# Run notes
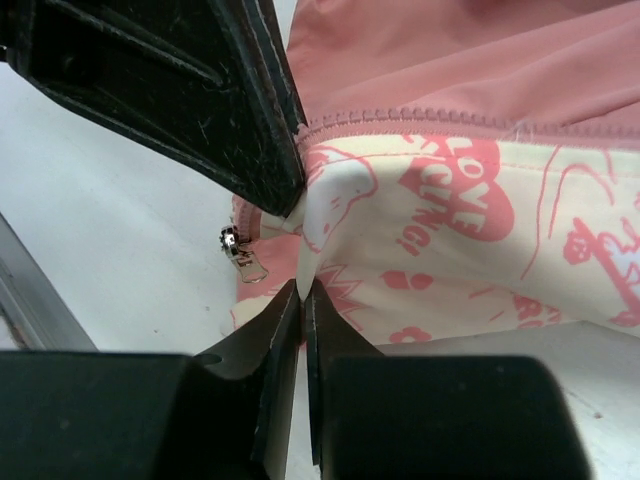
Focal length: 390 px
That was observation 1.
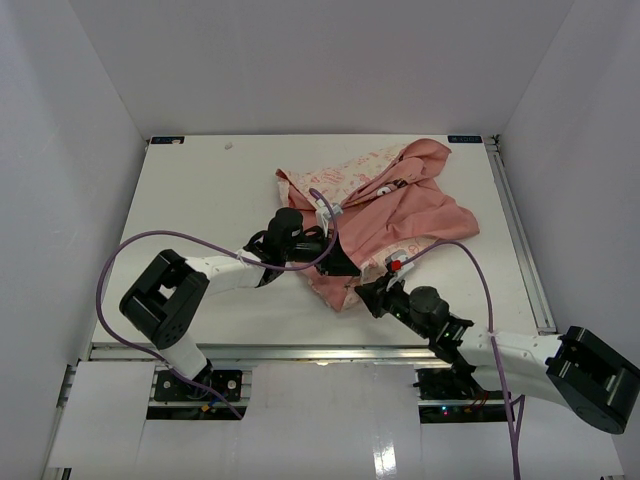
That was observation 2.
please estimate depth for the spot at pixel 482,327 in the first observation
The camera is 18.2 centimeters from the spot at pixel 482,327 in the first observation.

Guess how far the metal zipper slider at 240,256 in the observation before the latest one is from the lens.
I'd say 23.0 centimeters.

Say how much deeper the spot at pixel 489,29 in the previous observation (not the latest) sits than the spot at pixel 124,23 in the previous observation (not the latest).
Looks like 17.1 centimeters.

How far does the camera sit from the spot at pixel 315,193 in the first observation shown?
Its depth is about 10.4 centimeters.

